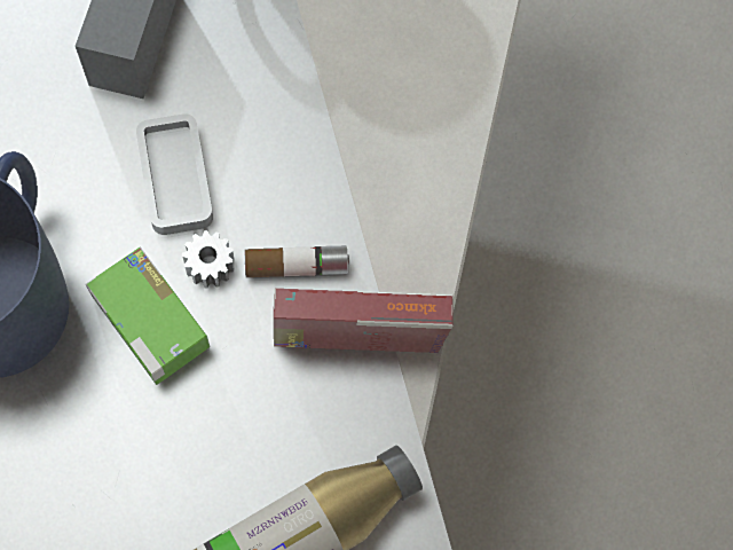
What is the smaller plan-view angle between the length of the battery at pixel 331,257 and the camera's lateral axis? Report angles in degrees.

4 deg

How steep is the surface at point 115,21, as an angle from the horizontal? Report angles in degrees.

0 deg

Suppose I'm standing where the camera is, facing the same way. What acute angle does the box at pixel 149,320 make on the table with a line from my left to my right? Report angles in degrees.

52 deg

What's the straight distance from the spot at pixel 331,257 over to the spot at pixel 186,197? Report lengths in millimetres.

105 millimetres

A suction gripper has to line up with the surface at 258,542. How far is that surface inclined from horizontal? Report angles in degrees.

15 deg

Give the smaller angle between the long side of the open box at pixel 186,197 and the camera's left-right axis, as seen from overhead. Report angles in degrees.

78 deg

